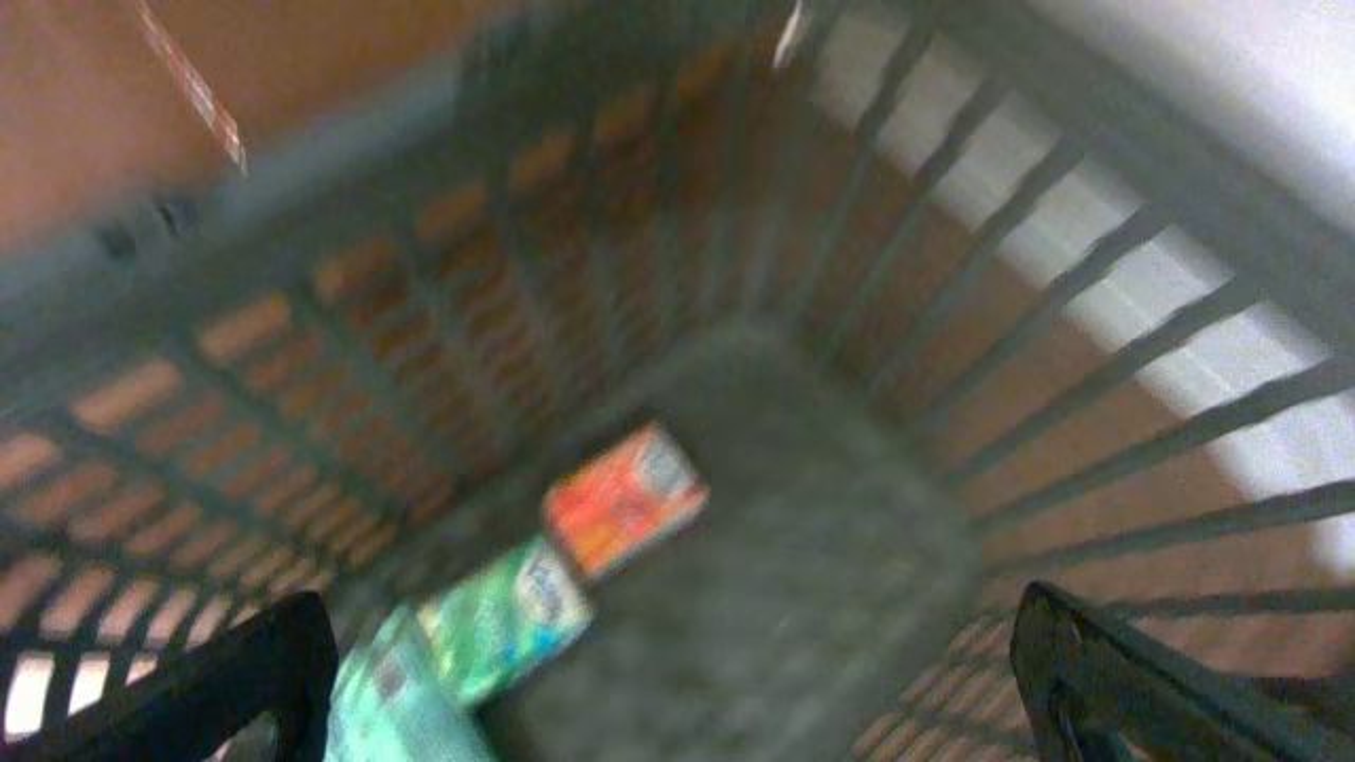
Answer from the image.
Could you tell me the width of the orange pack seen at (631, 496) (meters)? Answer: It measures about 0.056 m.
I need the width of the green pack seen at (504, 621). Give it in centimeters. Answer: 5.5 cm
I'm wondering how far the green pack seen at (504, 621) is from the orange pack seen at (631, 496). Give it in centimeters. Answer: Around 9.1 cm.
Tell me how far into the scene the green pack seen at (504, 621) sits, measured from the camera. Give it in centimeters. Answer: Close to 34.7 cm.
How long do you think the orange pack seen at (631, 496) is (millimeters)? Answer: close to 81 mm
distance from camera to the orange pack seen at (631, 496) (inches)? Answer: I'd estimate 15.0 in.
